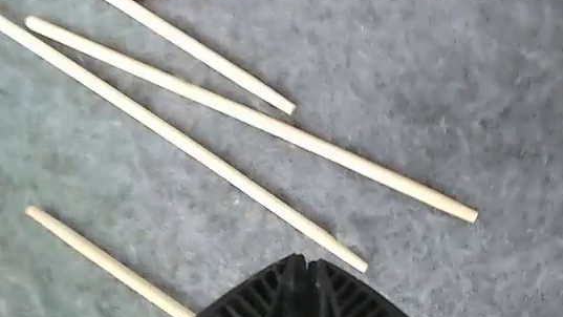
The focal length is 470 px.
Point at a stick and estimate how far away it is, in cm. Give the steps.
Position in the image: (208, 99)
Endpoints: (27, 19), (476, 216)
Apparent span = sqrt((476 - 27)**2 + (216 - 19)**2) = 490 px
Real span ~ 19.6 cm
Distance = focal length * real span / apparent span = 470 * 19.6 / 490 = 18.8 cm
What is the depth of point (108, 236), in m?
0.199
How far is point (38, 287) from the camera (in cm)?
20.7
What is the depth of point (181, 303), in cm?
19.8
